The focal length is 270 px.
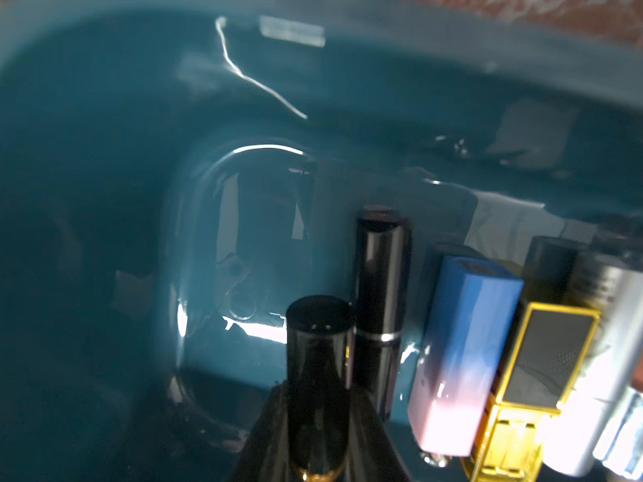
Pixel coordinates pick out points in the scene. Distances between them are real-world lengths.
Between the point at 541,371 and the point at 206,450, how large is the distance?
13.9 centimetres

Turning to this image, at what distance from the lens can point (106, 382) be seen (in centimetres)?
9.1

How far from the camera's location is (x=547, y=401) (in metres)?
0.095

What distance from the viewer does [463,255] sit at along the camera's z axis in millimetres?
105

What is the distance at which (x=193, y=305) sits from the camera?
117 millimetres

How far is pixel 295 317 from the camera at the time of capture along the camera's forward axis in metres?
0.073

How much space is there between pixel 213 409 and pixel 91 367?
0.209 feet

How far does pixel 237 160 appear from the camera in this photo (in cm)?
9.9

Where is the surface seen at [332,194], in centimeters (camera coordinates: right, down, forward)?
(0.4, -1.6, 10.1)

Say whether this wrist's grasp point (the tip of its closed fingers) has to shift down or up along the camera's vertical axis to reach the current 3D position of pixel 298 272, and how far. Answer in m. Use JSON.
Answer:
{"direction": "up", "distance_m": 0.039}

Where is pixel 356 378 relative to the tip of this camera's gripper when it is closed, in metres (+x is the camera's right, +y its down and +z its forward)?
(0.014, -0.004, 0.005)

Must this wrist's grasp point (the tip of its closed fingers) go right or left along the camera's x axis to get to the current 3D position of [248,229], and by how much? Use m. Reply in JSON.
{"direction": "left", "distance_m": 0.027}

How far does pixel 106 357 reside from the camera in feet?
0.290

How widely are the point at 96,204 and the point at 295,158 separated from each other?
0.060 m

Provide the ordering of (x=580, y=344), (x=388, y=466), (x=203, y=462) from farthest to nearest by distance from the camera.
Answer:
(x=203, y=462), (x=580, y=344), (x=388, y=466)

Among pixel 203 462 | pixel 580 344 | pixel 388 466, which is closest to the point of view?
pixel 388 466

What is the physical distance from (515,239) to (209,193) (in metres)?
0.117

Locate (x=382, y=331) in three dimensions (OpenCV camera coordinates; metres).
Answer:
(0.021, 0.029, 0.095)

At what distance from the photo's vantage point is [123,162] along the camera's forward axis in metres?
0.069

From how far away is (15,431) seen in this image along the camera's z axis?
6.6 centimetres

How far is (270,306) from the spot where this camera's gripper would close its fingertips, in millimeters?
38

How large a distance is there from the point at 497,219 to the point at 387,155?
47 millimetres

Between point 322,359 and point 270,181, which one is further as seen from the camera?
point 270,181

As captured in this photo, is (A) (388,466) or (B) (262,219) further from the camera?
(B) (262,219)

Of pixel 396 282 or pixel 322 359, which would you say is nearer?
pixel 322 359

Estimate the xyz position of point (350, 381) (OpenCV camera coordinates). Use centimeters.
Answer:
(0.8, 3.8, 7.8)
